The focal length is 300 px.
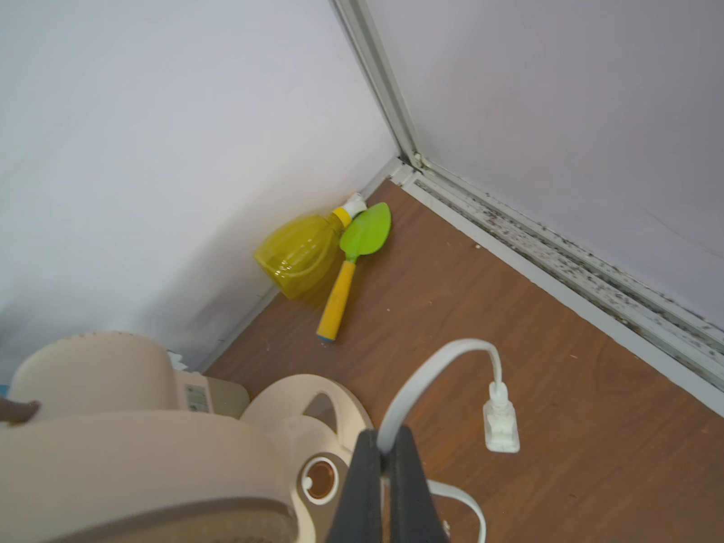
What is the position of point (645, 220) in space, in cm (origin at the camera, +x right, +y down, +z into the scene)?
(25.0, -4.2, 26.0)

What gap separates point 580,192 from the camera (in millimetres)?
300

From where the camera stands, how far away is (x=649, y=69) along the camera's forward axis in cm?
18.3

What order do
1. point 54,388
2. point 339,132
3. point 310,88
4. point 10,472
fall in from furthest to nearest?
1. point 339,132
2. point 310,88
3. point 54,388
4. point 10,472

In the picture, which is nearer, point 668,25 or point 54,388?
point 668,25

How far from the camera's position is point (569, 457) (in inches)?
10.03

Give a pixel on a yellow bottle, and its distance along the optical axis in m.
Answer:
[297, 257], 0.413 m

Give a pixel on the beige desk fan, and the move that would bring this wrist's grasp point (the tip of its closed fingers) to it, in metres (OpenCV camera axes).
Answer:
(114, 446), offset (-0.104, 0.015, 0.031)

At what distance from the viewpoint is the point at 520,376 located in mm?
296

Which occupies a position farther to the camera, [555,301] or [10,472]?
[555,301]

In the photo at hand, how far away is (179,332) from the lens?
0.464 metres

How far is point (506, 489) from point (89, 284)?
48.9cm

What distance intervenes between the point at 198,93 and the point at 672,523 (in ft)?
1.808

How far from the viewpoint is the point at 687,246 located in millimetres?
245

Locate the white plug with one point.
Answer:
(500, 425)

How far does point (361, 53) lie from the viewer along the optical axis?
403 millimetres

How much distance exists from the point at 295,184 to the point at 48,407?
0.340 meters

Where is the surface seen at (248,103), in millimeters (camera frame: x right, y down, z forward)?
(-136, -188, 369)

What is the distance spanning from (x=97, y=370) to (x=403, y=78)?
1.436 ft

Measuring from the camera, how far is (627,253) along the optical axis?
30.3 cm
